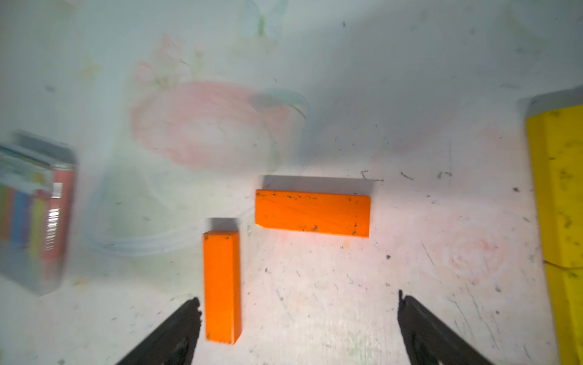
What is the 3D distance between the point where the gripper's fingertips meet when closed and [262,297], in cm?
10.0

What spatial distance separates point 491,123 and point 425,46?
0.069 m

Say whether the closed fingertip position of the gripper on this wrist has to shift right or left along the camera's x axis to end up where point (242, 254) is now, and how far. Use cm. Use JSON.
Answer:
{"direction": "left", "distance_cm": 4.7}

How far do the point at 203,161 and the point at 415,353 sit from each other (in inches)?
7.64

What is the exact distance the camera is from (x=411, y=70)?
0.499ft

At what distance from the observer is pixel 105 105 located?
0.716 feet

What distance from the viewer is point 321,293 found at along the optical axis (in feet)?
0.560

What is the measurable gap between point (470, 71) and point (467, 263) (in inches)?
4.99

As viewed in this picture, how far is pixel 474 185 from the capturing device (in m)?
0.145

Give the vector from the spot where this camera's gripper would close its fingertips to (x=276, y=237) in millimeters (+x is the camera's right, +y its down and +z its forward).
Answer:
(-15, -11, 83)

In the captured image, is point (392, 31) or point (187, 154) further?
point (187, 154)

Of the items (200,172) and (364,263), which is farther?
(200,172)

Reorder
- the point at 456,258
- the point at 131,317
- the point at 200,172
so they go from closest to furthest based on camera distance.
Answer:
1. the point at 456,258
2. the point at 200,172
3. the point at 131,317

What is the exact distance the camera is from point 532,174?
0.137 m

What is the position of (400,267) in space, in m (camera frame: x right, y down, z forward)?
(0.082, 0.056, 0.157)

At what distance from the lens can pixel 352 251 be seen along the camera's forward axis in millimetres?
164

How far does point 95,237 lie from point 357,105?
0.992 ft

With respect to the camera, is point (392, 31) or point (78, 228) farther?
point (78, 228)

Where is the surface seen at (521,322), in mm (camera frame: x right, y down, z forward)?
(157, 86, 141)

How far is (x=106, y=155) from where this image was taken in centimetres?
22.0

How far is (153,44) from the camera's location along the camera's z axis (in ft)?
0.666

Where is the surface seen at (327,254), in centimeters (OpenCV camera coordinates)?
(2.8, 5.1, 16.9)

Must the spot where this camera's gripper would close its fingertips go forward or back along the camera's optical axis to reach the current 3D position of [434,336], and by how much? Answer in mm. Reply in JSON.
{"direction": "back", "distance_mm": 25}

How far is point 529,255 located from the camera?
0.139m

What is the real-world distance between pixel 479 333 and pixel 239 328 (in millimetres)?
186

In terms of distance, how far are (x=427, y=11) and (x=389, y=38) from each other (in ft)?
0.096

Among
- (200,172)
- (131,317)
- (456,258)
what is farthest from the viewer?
(131,317)
